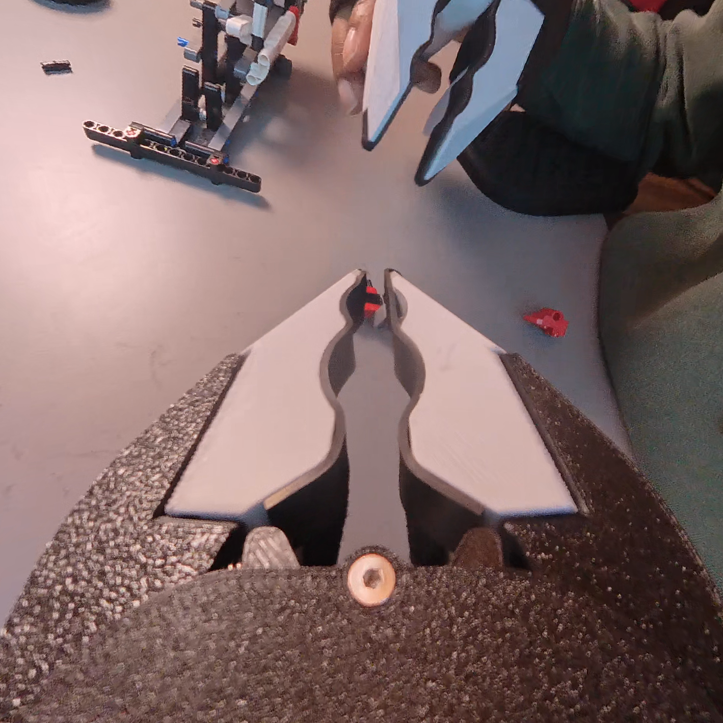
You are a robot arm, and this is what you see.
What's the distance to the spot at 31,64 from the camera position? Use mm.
I'd say 262 mm.
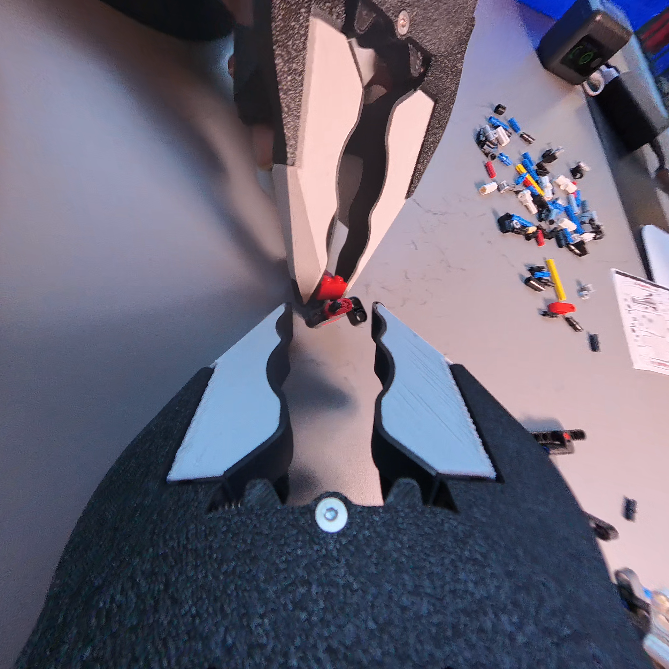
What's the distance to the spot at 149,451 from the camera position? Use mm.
I'd say 67 mm.
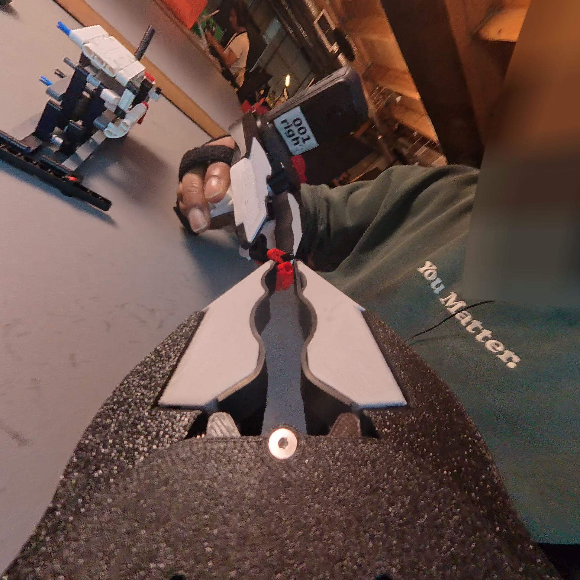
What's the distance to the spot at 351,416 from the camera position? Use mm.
I'd say 60 mm.
